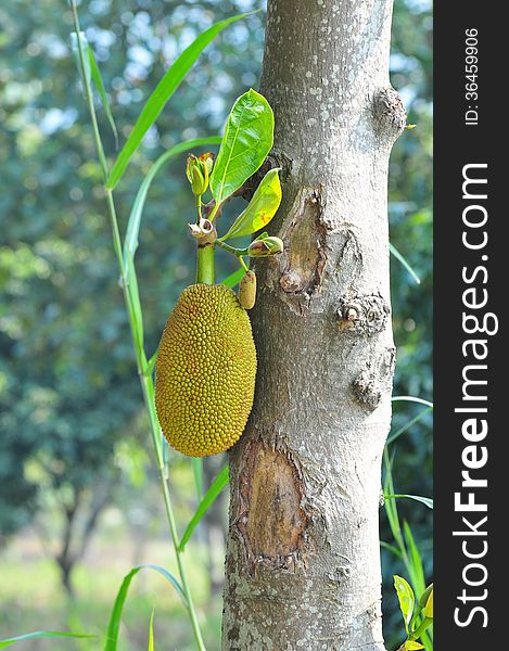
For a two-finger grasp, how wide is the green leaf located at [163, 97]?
0.1 feet
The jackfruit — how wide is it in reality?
0.5 feet
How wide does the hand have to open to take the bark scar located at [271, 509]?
0.3 feet
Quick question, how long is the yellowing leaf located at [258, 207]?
0.5 feet
